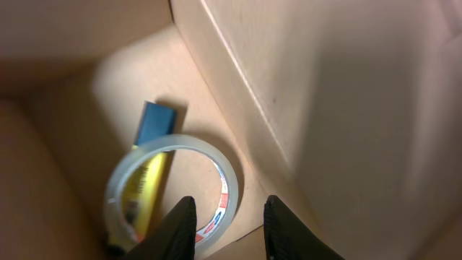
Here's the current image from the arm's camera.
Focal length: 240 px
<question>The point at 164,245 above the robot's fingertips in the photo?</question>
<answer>No.</answer>
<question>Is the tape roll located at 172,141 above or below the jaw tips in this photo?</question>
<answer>The tape roll located at 172,141 appears above the jaw tips in the photo.</answer>
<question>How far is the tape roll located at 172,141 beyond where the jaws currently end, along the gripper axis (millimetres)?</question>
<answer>Estimated 76 millimetres.</answer>
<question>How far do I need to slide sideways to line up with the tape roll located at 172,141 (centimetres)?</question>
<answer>My estimate is 4.1 centimetres left.</answer>
